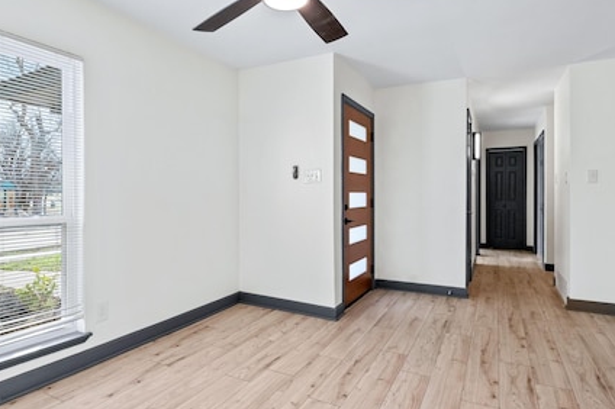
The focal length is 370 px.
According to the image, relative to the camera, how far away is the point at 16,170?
2.13 m

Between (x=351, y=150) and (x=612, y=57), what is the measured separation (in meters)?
2.59

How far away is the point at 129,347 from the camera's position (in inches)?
109

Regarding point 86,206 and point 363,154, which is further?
point 363,154

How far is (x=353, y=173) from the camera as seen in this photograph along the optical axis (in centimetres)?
401

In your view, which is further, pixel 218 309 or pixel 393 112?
pixel 393 112

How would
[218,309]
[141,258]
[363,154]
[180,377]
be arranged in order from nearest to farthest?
[180,377], [141,258], [218,309], [363,154]

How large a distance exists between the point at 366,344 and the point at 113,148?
7.94ft

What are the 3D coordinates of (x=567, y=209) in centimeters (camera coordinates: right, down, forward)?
(274, 5, 403)

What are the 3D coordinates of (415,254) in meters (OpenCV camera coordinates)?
(1.30, 0.60, 4.56)

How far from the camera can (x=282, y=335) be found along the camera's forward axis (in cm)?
311

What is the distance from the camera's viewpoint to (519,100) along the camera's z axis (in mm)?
5301

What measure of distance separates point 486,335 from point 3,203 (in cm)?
358

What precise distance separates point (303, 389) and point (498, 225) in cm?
694

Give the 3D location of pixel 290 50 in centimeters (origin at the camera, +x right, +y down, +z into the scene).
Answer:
(-16, -140, 334)

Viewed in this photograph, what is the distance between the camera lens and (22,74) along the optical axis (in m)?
2.14

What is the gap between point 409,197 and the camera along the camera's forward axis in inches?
181

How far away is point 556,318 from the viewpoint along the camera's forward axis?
364 cm

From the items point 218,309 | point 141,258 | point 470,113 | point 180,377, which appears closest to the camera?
point 180,377

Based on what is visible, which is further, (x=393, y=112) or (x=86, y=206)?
(x=393, y=112)

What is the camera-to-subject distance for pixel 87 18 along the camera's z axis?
8.08ft

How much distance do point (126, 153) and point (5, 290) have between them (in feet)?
3.83

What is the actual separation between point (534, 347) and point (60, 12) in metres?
4.10
